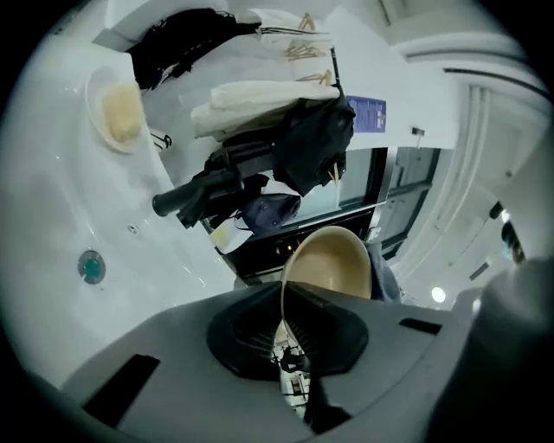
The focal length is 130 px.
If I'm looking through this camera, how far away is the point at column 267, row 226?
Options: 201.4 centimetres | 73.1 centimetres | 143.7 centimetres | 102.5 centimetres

73.1 centimetres

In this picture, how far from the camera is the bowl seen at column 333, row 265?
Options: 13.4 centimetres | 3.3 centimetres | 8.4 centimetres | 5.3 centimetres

13.4 centimetres

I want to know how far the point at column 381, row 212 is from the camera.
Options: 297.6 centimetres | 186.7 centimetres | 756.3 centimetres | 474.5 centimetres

186.7 centimetres

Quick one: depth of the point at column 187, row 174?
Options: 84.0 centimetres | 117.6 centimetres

84.0 centimetres

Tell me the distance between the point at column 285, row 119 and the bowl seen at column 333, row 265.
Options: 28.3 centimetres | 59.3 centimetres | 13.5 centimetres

59.3 centimetres

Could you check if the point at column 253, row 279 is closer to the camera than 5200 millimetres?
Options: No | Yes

Yes

